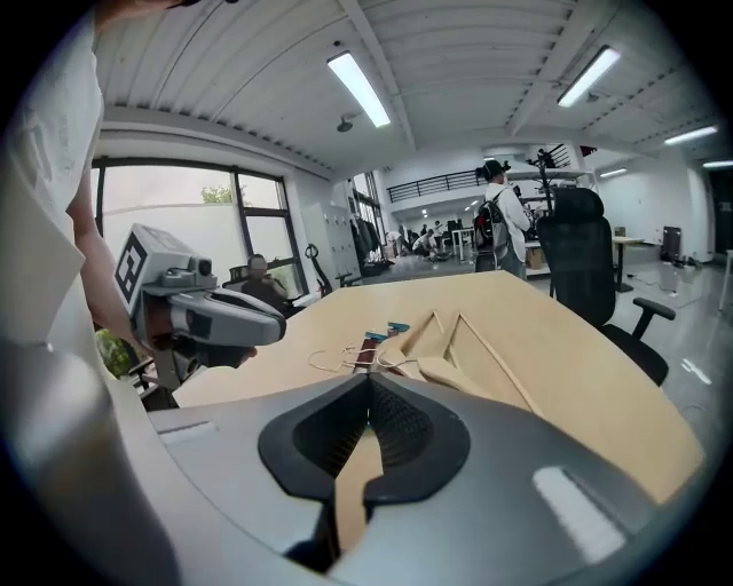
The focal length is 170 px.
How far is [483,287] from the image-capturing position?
61.4 cm

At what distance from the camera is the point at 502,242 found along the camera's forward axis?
1178mm

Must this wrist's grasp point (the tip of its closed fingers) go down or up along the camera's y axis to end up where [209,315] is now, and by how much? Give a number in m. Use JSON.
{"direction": "up", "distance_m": 0.031}

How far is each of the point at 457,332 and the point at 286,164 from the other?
10.943ft

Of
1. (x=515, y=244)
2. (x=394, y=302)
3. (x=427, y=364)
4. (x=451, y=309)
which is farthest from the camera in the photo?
(x=515, y=244)

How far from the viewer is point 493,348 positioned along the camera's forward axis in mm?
286

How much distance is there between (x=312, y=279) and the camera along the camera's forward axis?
298.2cm

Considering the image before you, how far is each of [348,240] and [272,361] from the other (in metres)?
3.061

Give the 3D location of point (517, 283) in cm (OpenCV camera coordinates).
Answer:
(61.3, -1.8, 57.9)

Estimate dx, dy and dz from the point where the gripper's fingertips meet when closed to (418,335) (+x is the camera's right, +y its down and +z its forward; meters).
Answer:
(0.131, 0.065, 0.297)

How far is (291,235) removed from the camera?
280.7 centimetres

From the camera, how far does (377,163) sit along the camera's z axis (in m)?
3.032

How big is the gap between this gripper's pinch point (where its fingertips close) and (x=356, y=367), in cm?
23.6

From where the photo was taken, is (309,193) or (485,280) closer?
(485,280)

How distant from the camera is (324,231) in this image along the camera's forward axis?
2.605 metres

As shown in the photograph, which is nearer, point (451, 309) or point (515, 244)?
point (451, 309)

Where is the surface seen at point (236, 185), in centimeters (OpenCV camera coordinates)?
(-181.0, -140.7, 183.7)

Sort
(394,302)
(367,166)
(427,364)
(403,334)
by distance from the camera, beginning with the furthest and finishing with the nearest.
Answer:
(367,166), (394,302), (403,334), (427,364)

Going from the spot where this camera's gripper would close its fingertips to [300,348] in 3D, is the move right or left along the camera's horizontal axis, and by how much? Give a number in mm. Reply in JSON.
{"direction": "left", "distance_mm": 184}

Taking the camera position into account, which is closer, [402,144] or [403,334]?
[403,334]

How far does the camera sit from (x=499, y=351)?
0.273 meters

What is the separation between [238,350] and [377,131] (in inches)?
134.38

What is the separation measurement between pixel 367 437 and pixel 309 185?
360.1 cm

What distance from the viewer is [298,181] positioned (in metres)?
2.610

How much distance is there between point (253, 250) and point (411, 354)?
8.602 ft

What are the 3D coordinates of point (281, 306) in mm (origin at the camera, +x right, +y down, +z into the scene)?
(-902, 192, 1685)

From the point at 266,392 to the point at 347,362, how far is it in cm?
18.6
